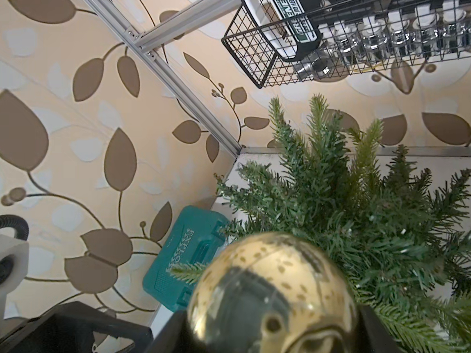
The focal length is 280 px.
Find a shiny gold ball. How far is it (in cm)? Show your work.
Pixel: (273, 309)
Opposite edges: (188, 326), (356, 326)
Apparent span = 356 - 188 = 168 px
Actual span ~ 5.4 cm
Depth = focal length * actual span / apparent span = 280 * 5.4 / 168 = 9.0 cm
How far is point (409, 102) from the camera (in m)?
0.52
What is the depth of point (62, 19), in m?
0.63
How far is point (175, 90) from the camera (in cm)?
82.6
